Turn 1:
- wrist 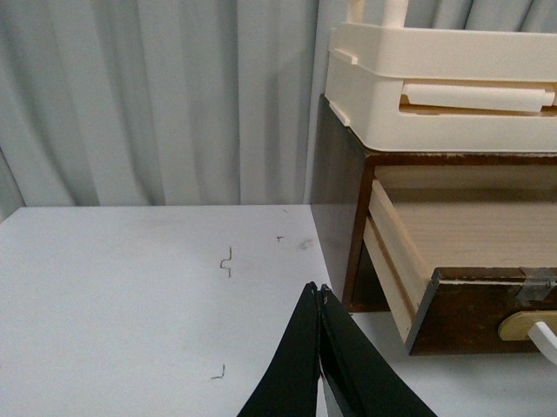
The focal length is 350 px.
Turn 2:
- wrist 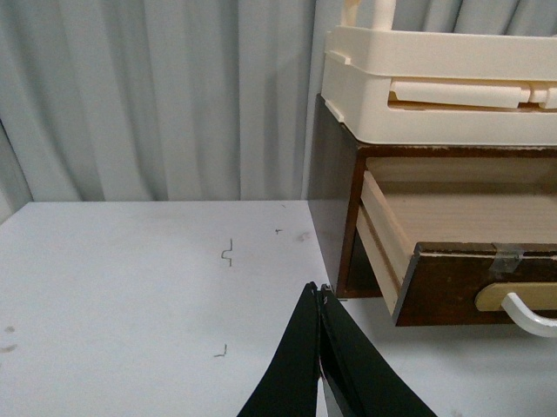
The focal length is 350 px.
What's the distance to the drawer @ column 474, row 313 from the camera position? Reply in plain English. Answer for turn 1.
Roughly 8.7in.
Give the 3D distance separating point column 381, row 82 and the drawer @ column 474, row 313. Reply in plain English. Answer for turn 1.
That's roughly 8.1in.
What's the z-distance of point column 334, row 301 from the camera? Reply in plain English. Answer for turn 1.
I'd say 3.5in.
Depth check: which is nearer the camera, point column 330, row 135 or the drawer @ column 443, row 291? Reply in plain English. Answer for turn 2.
Should be the drawer @ column 443, row 291.
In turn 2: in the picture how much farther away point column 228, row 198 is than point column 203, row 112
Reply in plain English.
Something like 3.9in.
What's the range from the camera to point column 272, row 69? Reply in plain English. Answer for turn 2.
The camera is 22.4in from point column 272, row 69.
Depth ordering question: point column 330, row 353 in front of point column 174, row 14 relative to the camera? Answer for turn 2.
yes
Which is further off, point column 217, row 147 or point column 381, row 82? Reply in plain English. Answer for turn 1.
Point column 217, row 147 is further away.
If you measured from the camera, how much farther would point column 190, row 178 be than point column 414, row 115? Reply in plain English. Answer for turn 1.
Point column 190, row 178 is 12.5in farther back.
